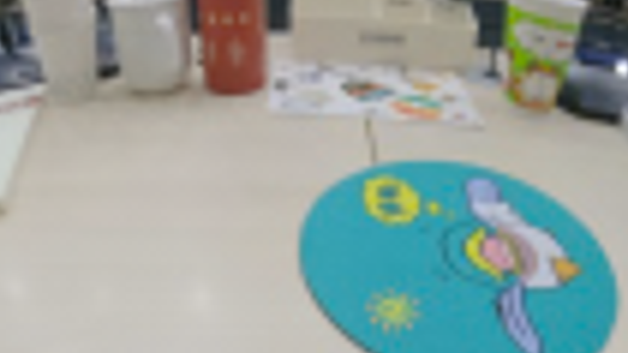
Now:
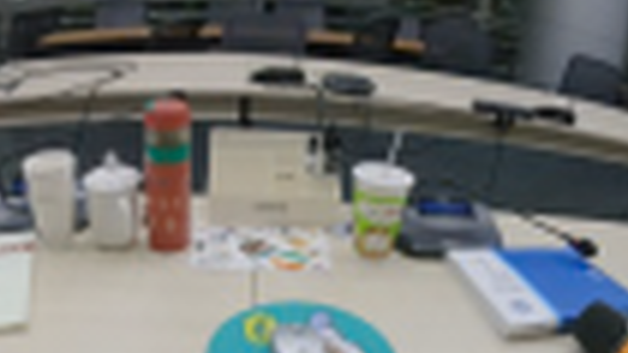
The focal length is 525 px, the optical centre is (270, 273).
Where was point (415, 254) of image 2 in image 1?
[583, 113]
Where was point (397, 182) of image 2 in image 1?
[567, 2]
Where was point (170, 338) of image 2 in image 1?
[236, 215]
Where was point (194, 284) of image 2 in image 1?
[275, 135]
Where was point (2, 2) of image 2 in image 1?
out of view
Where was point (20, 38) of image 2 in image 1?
out of view
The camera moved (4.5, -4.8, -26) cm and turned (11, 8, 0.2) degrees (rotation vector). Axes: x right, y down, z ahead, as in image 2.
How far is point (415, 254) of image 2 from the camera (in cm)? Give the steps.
In image 1: (583, 113)
Lens distortion: too large to triangulate
Depth by eye ≈ 82.4 cm
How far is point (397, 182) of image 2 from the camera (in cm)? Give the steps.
In image 1: (567, 2)
Lens distortion: too large to triangulate
Depth by eye ≈ 73.5 cm
